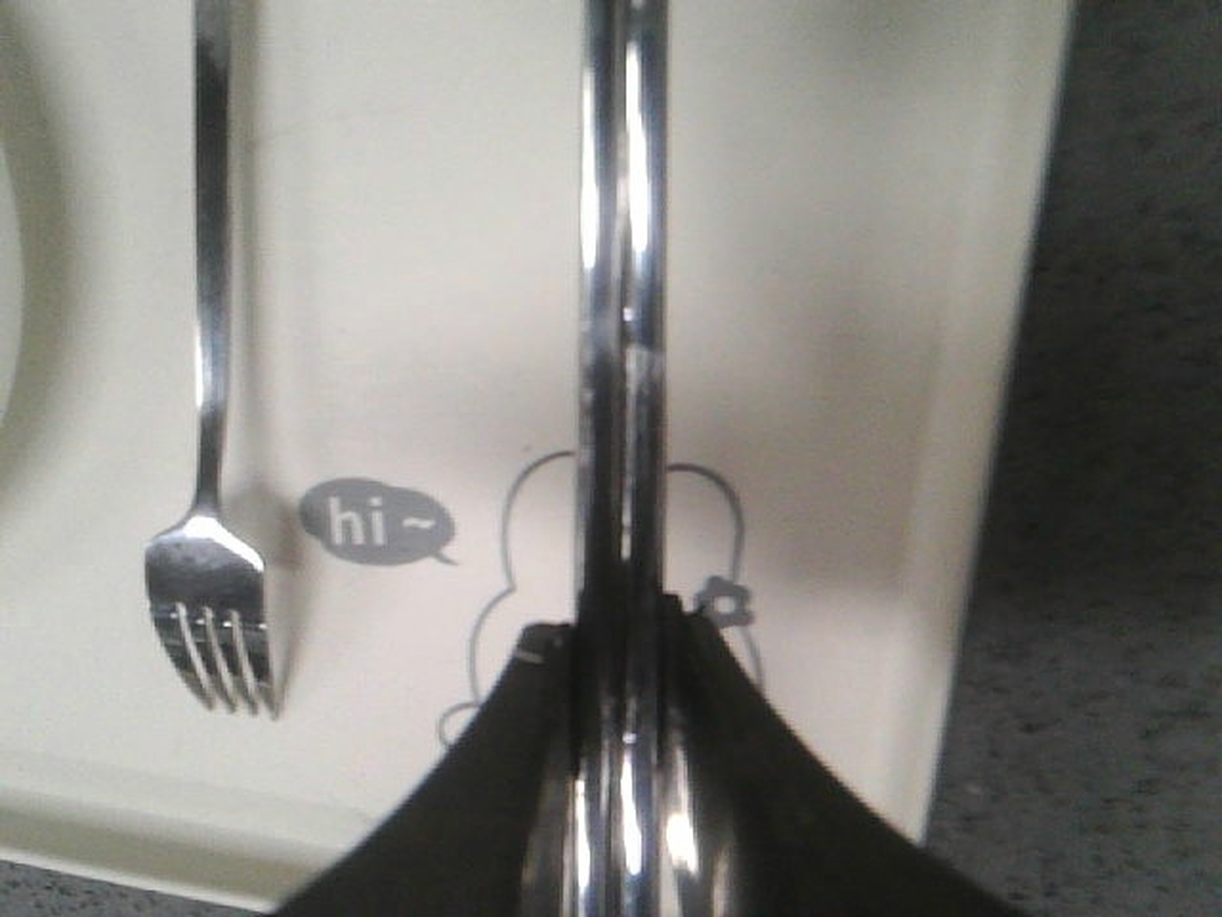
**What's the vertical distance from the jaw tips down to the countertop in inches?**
2.8

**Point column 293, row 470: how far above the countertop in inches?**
0.0

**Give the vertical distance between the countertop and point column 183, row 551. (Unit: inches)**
0.6

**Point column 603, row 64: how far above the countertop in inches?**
2.8

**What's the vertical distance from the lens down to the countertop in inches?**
7.1

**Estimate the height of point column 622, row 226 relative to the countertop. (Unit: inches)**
2.8

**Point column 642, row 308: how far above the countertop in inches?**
2.8

